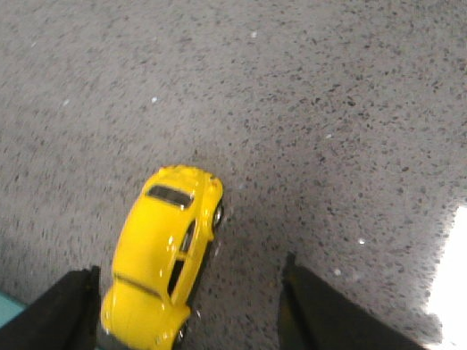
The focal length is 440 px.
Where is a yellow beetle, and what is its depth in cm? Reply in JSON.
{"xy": [176, 213], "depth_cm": 23.2}
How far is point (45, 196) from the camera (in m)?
0.310
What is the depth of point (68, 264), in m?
0.294
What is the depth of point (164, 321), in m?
0.235
